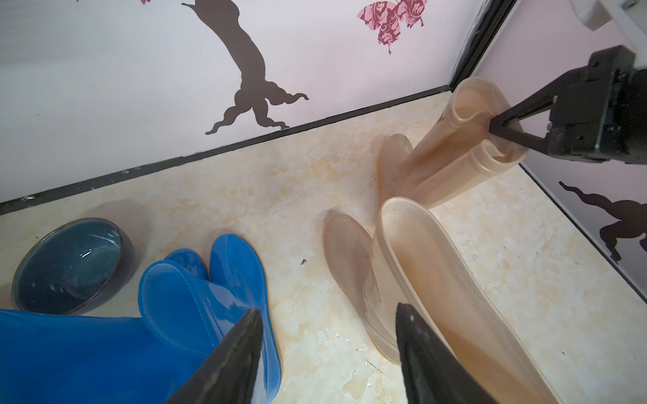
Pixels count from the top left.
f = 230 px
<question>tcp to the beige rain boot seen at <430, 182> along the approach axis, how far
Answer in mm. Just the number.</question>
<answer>214</answer>
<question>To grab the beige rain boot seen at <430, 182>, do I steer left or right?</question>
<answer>right</answer>
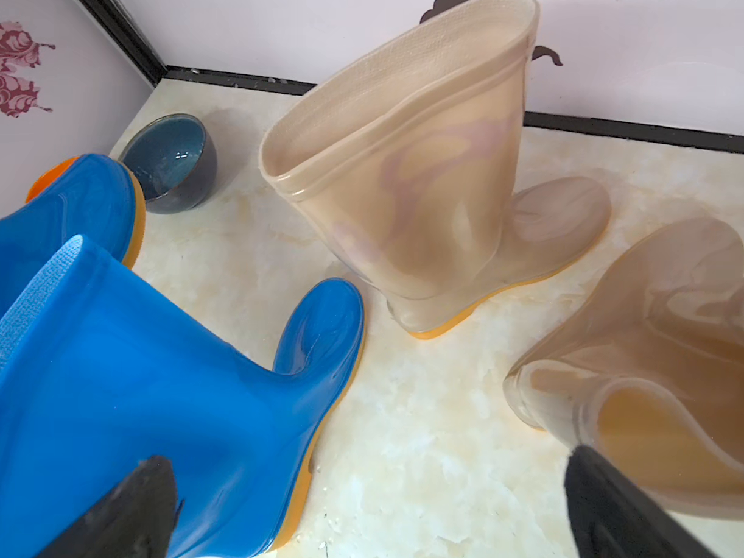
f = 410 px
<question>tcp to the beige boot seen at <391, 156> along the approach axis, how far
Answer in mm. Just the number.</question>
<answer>160</answer>
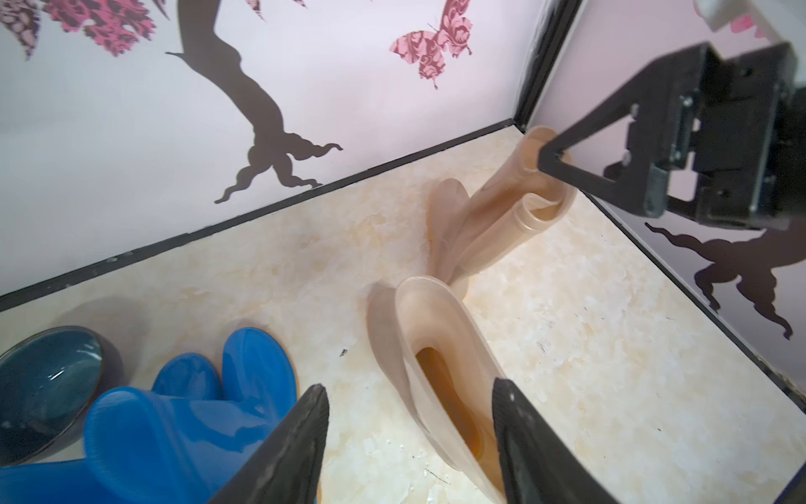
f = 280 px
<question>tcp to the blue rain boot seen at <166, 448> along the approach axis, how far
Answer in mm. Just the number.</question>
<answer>19</answer>
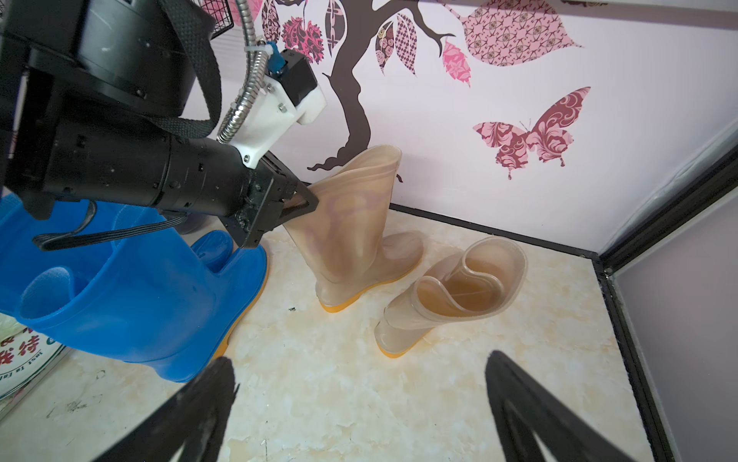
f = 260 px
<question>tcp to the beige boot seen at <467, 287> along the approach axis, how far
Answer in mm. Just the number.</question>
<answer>142</answer>
